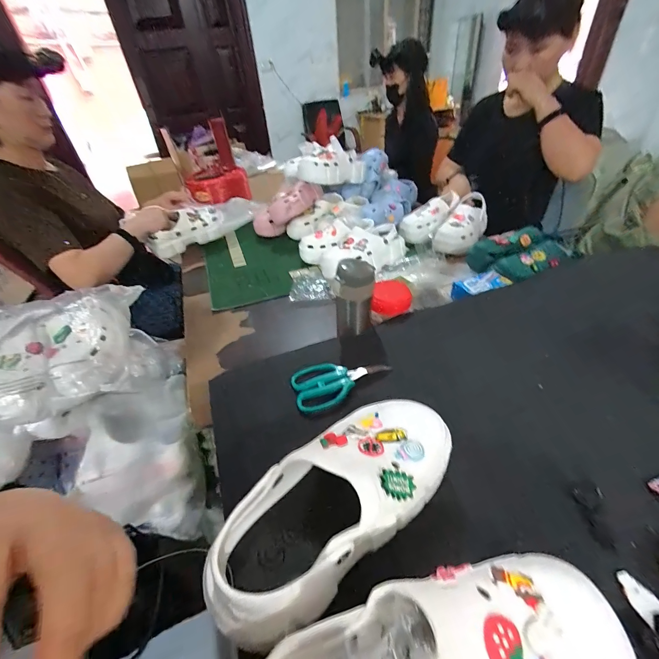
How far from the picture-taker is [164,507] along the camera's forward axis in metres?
0.636

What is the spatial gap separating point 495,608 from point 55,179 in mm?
1397

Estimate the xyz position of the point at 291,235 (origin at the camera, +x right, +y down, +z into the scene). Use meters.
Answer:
(-0.142, -0.347, 1.171)

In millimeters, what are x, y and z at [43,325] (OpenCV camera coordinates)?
(-535, -7, 591)

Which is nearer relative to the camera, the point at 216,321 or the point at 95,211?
the point at 216,321

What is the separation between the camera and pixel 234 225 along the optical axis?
115.1 centimetres

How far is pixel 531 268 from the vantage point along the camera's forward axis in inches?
28.29

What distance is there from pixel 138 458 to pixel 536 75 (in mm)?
1430

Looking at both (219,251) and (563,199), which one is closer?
(219,251)

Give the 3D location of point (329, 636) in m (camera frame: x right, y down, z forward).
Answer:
(0.000, 0.196, 0.202)

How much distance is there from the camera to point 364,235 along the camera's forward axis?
0.885 metres

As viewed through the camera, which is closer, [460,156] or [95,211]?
[95,211]

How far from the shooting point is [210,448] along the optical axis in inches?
28.29

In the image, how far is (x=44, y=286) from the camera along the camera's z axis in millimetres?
958

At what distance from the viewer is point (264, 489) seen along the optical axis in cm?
28.2

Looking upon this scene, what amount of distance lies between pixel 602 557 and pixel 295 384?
372 mm

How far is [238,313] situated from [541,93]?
110.8 centimetres

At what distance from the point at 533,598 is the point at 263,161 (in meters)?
2.294

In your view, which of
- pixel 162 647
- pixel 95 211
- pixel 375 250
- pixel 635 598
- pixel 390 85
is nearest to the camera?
pixel 635 598

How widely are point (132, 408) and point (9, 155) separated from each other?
895 mm

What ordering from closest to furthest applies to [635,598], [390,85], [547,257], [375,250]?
[635,598] < [547,257] < [375,250] < [390,85]

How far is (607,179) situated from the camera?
80.65 inches

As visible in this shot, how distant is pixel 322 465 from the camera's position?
27.1 cm
